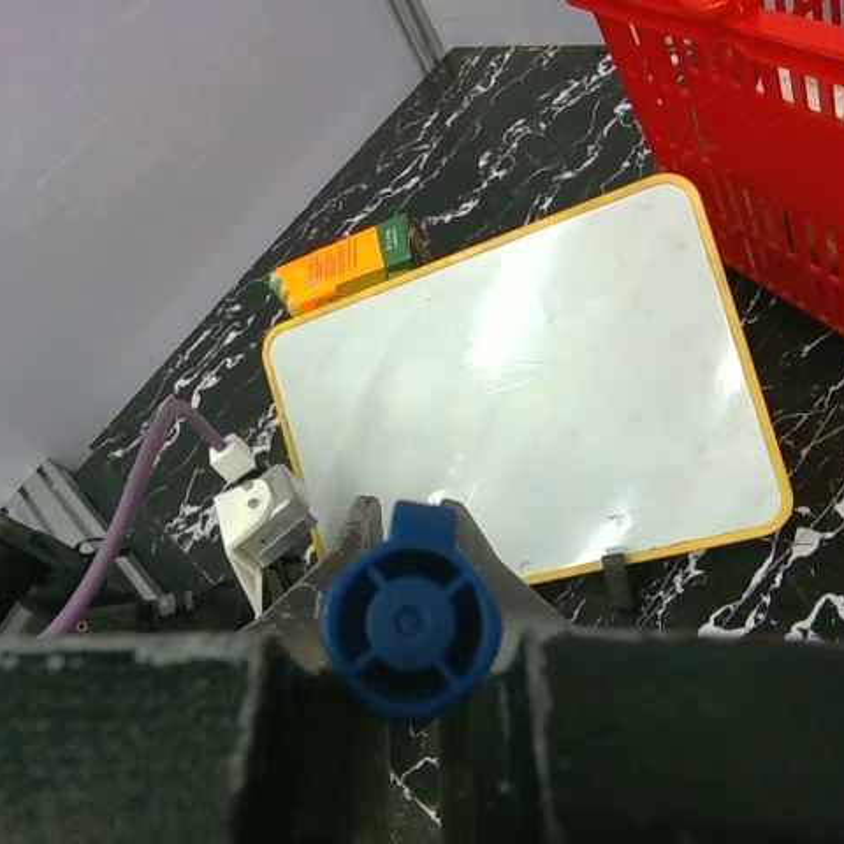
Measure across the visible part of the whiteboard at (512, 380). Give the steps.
True size ≈ 21.1 cm
Edge pixels: (472, 250), (572, 574)
Size in the image = sqrt((572 - 472)^2 + (574 - 250)^2) = 339 px
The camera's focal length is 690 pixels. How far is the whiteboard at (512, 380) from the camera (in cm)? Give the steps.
Distance from the camera = focal length * true size / size in the image = 690 * 21.1 / 339 = 42.9 cm
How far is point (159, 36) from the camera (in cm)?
71.9
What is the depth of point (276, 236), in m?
0.886
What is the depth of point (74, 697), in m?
0.033
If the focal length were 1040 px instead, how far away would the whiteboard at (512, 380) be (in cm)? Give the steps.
Distance from the camera = focal length * true size / size in the image = 1040 * 21.1 / 339 = 64.7 cm
